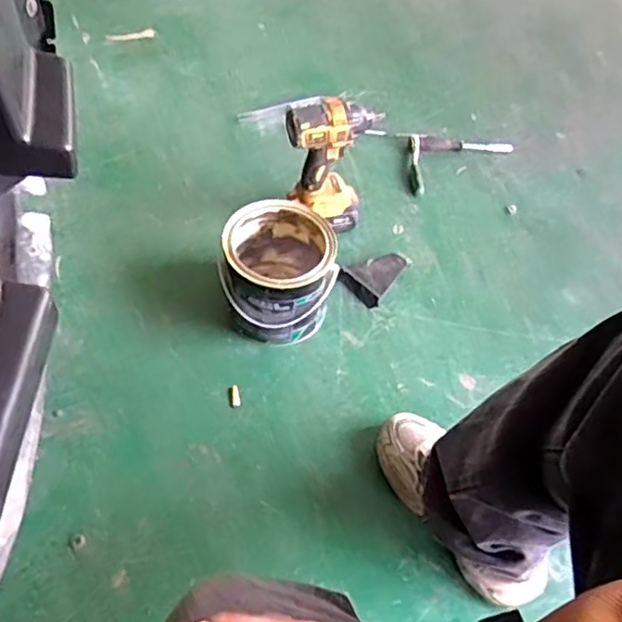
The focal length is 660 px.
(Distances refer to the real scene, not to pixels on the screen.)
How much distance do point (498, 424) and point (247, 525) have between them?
0.39 m

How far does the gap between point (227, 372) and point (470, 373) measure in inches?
14.63

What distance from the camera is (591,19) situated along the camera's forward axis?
1.55 metres

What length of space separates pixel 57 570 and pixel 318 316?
502 millimetres

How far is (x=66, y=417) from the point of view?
92.7 cm

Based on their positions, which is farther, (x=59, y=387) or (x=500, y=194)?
(x=500, y=194)

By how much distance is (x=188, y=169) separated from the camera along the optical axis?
122.7cm

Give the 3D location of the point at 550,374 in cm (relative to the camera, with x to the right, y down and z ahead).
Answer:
(21.6, 5.7, 59.5)

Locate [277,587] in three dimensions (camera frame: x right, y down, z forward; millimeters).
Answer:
(-29, 241, 575)

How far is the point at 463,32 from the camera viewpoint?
1.50 meters

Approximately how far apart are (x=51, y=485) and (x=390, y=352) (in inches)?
20.36

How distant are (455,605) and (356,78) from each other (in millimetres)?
1041

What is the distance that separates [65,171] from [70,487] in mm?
455

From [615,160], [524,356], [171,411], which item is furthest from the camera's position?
[615,160]

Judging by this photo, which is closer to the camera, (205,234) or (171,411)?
(171,411)

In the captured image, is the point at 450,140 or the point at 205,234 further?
the point at 450,140

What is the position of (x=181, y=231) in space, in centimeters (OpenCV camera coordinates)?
(-22.0, -13.5, 113.8)

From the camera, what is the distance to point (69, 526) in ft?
2.78

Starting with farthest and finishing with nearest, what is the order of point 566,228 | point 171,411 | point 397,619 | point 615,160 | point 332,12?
point 332,12
point 615,160
point 566,228
point 171,411
point 397,619

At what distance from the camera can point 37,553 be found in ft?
2.71

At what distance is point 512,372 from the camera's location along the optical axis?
1.01 meters

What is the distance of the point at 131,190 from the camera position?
3.865 ft

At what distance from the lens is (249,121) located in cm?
128.7
